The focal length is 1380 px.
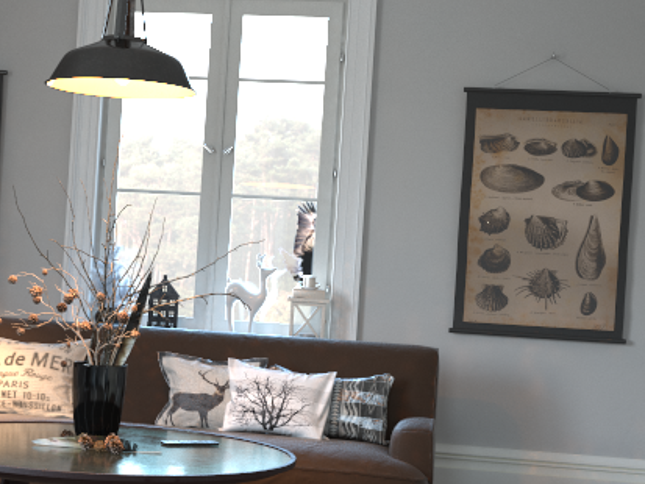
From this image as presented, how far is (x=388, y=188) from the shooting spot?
6543mm

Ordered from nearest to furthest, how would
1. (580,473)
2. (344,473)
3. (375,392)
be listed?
(344,473), (375,392), (580,473)

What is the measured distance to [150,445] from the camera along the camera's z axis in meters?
4.59

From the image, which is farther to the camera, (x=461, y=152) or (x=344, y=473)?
(x=461, y=152)

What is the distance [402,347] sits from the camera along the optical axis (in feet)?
19.5

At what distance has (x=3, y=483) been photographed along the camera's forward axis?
4.81 metres

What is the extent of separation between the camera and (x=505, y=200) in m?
6.45

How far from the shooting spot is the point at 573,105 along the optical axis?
6437mm

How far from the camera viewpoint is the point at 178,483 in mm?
3961

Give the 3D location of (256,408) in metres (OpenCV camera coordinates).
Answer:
(-0.27, 0.67, 5.60)

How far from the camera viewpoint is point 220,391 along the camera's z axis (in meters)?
5.70

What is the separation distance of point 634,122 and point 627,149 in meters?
0.12

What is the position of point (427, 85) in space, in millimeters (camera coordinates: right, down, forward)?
(483, -730, 6544)

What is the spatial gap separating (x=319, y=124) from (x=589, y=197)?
1.29 m

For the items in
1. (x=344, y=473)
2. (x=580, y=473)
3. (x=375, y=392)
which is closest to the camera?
(x=344, y=473)

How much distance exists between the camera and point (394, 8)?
6.57 m

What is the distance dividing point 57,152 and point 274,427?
1.95m

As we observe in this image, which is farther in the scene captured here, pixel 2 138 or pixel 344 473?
pixel 2 138

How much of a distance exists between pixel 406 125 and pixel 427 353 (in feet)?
3.92

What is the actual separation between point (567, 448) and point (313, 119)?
6.35ft

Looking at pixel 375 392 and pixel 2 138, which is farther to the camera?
pixel 2 138

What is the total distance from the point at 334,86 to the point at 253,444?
7.58 ft

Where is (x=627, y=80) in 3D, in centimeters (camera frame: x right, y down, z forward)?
(138, -73, 647)
